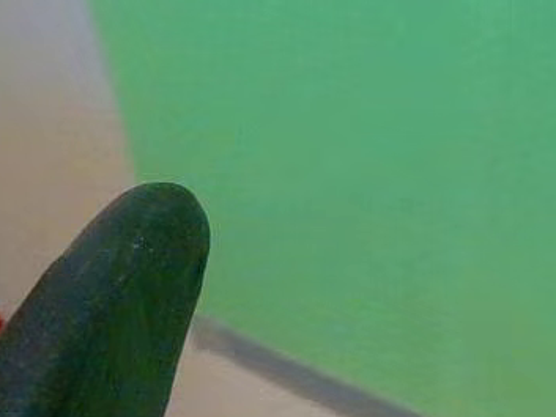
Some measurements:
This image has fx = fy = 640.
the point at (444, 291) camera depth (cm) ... 25.9
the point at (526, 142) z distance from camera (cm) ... 20.2
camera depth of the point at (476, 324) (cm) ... 25.9
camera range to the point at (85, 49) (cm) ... 30.7
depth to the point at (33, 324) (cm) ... 6.7
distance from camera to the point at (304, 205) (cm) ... 27.7
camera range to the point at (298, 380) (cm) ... 38.3
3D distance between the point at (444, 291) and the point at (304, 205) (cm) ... 7.0
